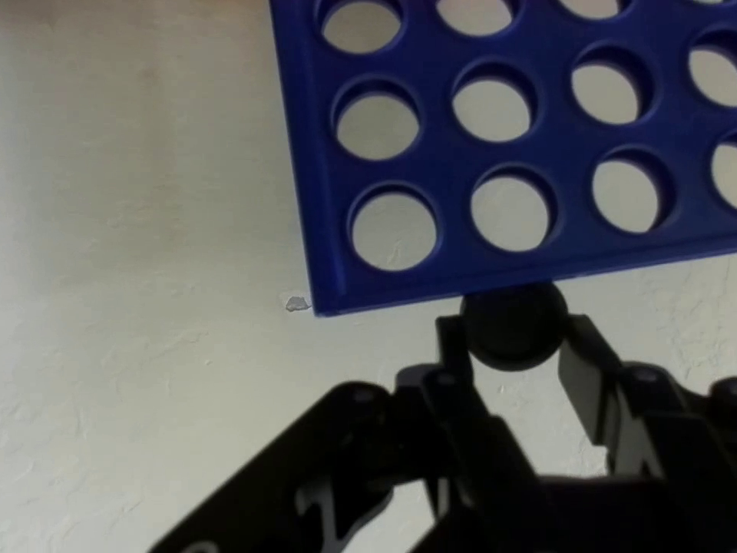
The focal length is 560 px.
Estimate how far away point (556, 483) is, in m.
0.096
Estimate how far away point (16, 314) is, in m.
0.314
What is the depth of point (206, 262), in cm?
33.0
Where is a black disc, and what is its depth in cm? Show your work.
Pixel: (513, 330)
Endpoints: (510, 286), (523, 369)
Apparent size = sqrt((523 - 510)^2 + (369 - 286)^2) = 84 px
Physical size: about 2.4 cm
Depth = focal length * physical size / apparent size = 560 * 2.4 / 84 = 16.0 cm
